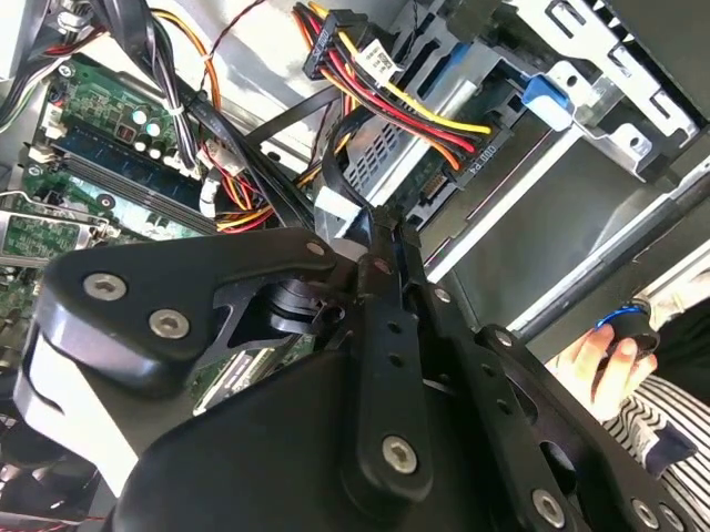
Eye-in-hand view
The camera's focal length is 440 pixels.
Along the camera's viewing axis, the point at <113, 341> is 64 mm out.
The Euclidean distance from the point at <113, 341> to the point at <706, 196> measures 182 mm.
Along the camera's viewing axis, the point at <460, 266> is 273 mm out.
